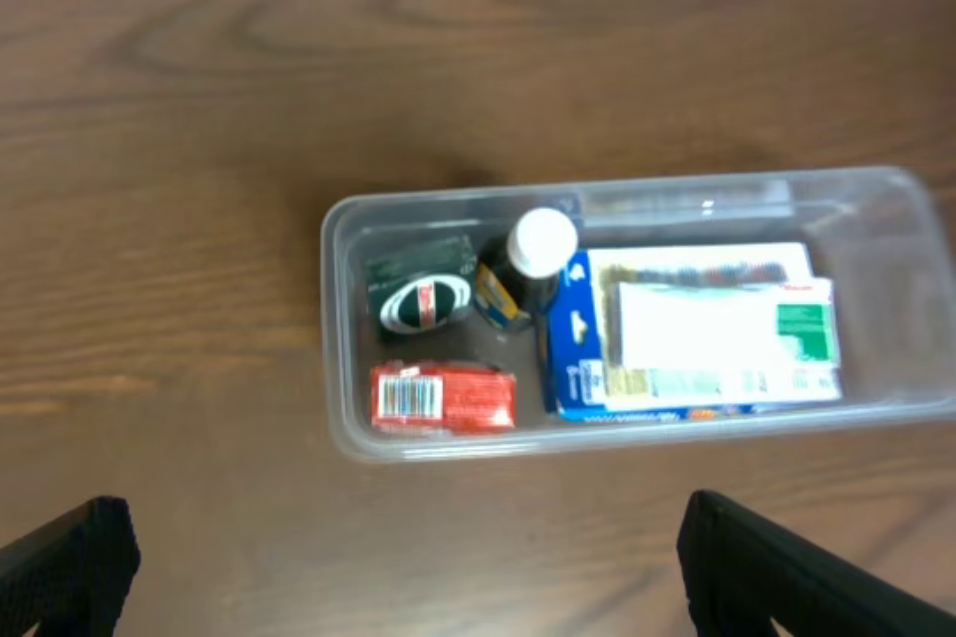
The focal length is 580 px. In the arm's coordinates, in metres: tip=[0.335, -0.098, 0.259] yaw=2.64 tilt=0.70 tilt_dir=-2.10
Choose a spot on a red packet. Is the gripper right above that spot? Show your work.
Red packet: at (434, 397)
Going straight down, the gripper lands at: (378, 477)
Gap right in the picture ≈ 0.025 m
Gap up in the picture ≈ 0.041 m
Picture right, in the arm's axes = (cos(yaw), sin(yaw)) = (cos(2.64), sin(2.64)) = (-0.877, 0.481)
Picture up, in the arm's axes = (-sin(yaw), cos(yaw)) = (-0.481, -0.877)
Move = gap right × picture right + gap up × picture up = 0.025 × (-0.877, 0.481) + 0.041 × (-0.481, -0.877) = (-0.042, -0.024) m
New position = tip + move = (0.335, -0.098) + (-0.042, -0.024) = (0.293, -0.122) m
Distance to move = √((-0.042)² + (-0.024)²) = 0.048 m
Lined up (within 0.02 m)? 0.048 ≥ 0.02, so no
